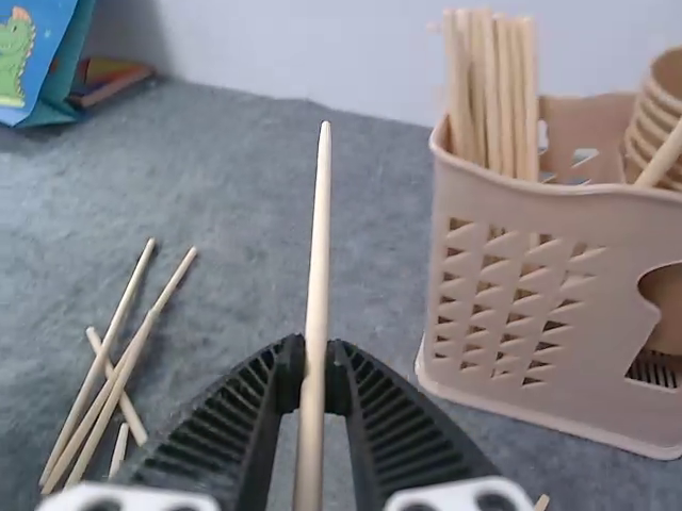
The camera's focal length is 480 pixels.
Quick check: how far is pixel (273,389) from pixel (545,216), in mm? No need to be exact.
117 millimeters.
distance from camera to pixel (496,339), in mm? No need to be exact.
234 millimeters.
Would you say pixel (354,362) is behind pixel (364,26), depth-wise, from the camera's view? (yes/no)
No.
